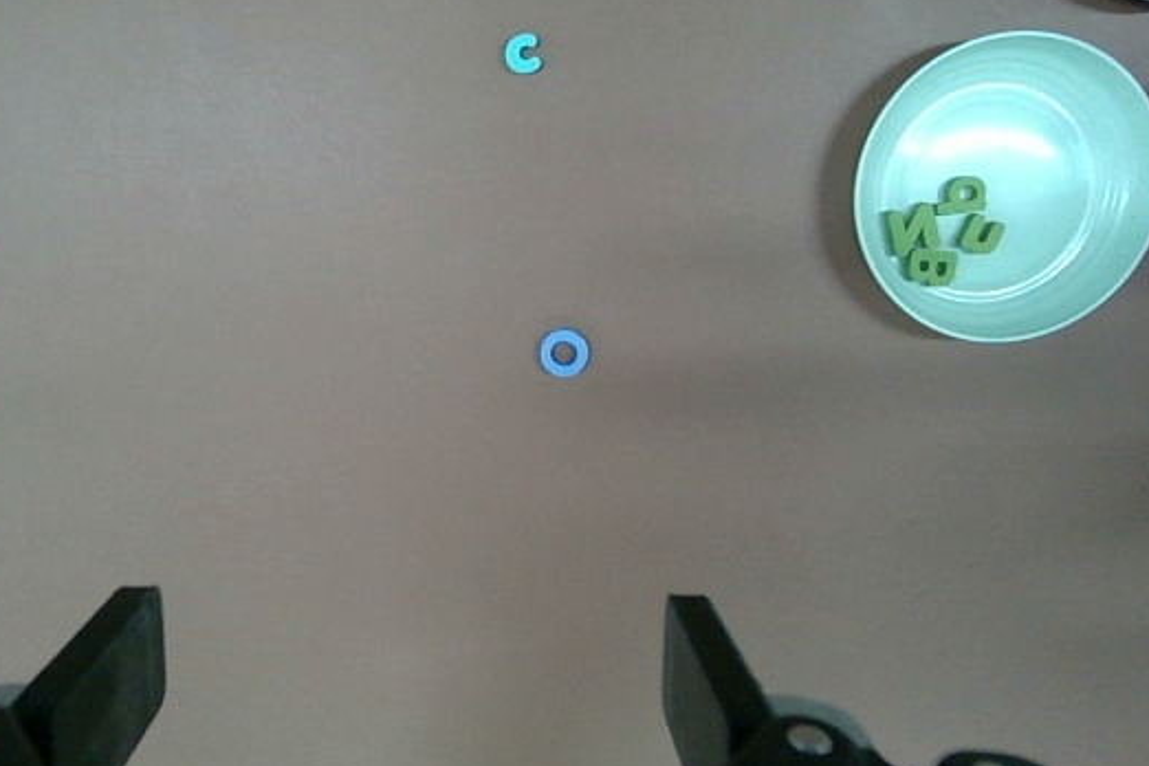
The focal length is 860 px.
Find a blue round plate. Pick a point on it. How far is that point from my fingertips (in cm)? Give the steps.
Where the fingertips would meet: pixel (415, 635), depth: about 16.4 cm
Blue round plate: pixel (1013, 166), depth: about 56.3 cm
Forward = object depth - fingertip depth = 56.3 - 16.4 = 39.9 cm
Right of the fingertips: about 37.3 cm
Down from the fingertips: about -16.0 cm
Total distance = sqrt(forward^2 + right^2 + down^2) = sqrt(39.9^2 + 37.3^2 + (-16.0)^2) = 56.9 cm
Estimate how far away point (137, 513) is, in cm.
62.1
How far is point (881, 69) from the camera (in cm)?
56.0
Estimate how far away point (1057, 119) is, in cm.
55.6
